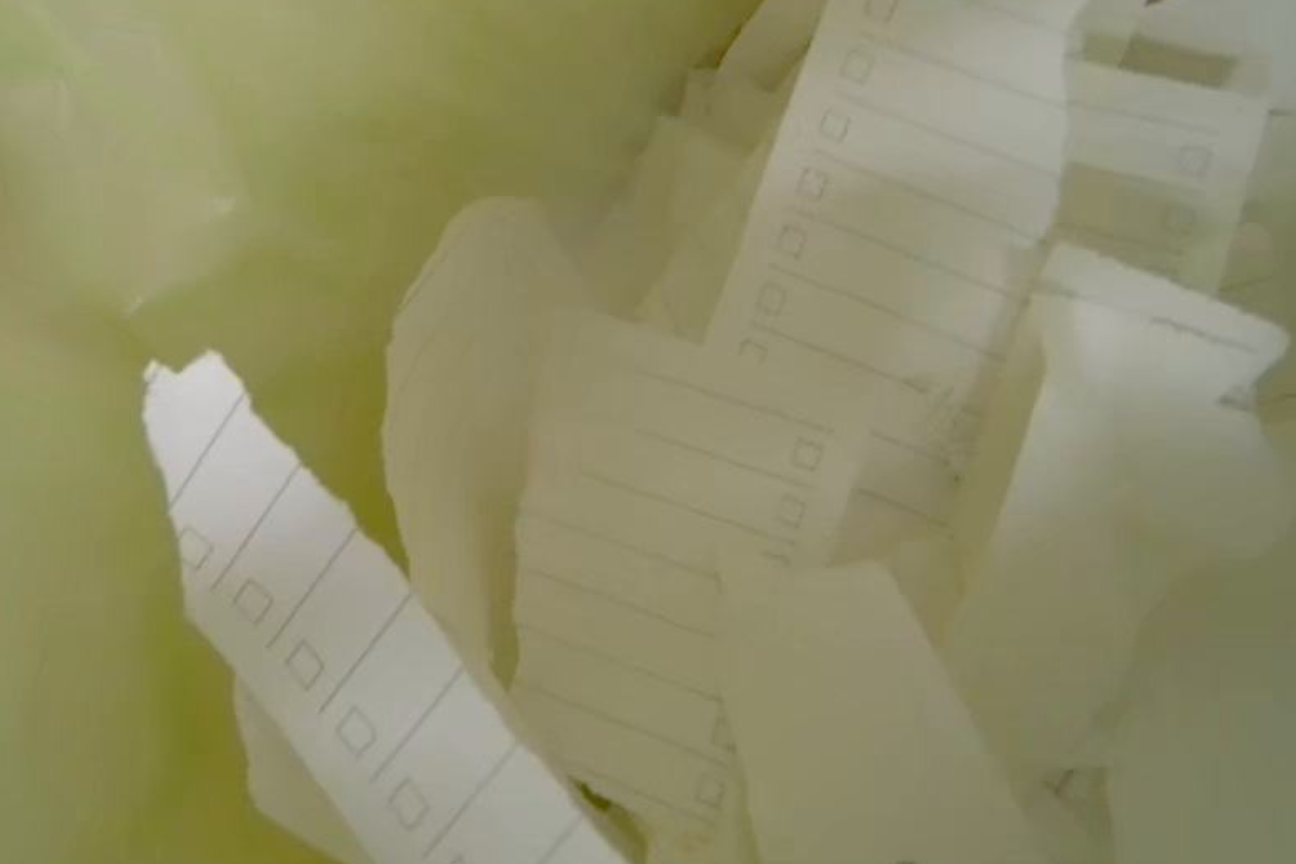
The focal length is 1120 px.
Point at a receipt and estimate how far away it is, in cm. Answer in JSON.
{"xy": [688, 451], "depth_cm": 19.6}
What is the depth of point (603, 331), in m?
0.197
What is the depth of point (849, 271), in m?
0.189
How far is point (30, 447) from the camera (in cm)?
13.4
